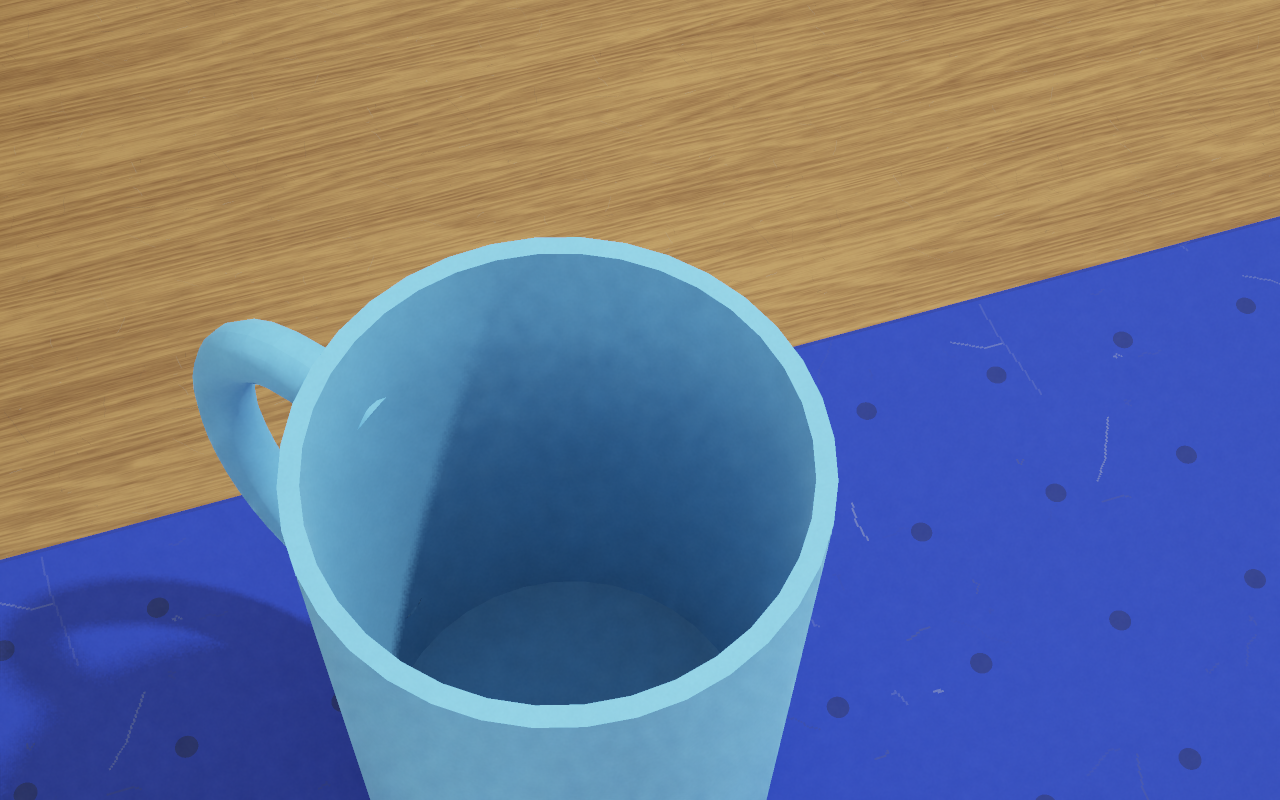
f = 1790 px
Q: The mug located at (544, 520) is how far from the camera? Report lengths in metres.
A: 0.33 m
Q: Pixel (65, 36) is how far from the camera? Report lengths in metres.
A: 1.61 m
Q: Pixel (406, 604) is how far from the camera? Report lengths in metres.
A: 0.32 m
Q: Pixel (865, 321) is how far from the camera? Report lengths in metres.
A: 1.46 m
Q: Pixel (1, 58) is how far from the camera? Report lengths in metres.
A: 1.59 m
